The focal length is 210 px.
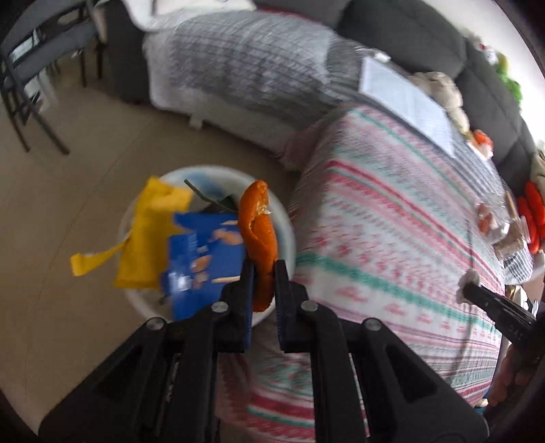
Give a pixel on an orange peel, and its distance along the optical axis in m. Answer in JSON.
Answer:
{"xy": [259, 235], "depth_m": 0.121}

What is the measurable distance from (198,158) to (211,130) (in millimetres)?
131

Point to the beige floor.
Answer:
(61,191)

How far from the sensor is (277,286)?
9.5cm

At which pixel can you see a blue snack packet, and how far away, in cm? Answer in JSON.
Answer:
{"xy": [204, 262], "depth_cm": 18.1}

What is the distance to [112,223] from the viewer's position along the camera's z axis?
47.0cm

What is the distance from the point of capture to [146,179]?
547mm

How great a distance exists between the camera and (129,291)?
0.161m

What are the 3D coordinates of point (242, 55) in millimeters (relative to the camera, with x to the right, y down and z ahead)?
(-50, -371, 383)

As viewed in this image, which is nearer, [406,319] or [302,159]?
[406,319]

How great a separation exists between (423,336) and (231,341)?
0.938 ft

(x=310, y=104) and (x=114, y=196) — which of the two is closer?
(x=310, y=104)

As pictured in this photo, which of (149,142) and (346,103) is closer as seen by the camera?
(346,103)

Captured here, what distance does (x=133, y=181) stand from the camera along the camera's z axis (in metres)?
0.536

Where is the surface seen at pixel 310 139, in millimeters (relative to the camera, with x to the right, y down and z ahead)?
(107, -171, 450)

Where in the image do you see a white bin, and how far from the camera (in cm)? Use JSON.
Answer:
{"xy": [289, 239], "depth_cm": 21.9}

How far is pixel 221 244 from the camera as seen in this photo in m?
0.189

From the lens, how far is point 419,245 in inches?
9.77

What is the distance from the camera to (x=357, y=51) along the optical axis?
476mm

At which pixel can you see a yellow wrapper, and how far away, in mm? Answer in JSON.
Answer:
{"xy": [150, 231], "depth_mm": 178}

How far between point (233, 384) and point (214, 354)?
21.4cm

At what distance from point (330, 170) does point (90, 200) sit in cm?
65.2
